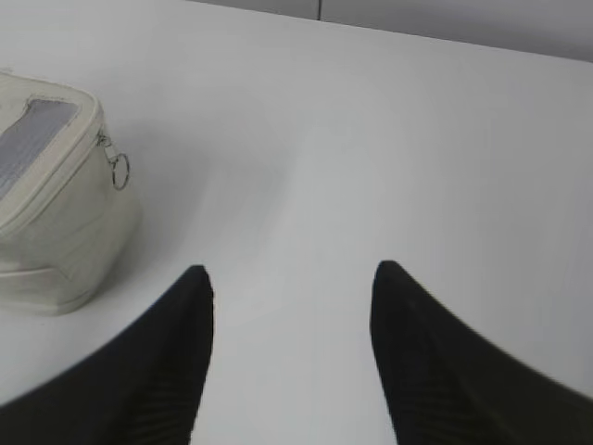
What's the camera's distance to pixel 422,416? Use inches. approximately 3.3 in
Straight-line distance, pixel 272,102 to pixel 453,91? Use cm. approximately 20.9 cm
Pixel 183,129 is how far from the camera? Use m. approximately 0.496 m
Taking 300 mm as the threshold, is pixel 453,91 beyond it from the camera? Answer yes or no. yes
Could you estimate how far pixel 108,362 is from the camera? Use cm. approximately 7.5 cm
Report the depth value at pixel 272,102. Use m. approximately 0.518 m
